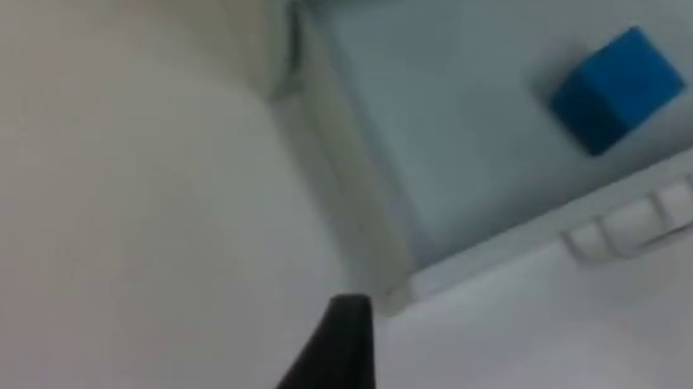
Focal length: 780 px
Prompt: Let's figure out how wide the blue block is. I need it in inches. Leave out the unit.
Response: 2

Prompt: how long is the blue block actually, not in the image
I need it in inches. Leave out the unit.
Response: 3

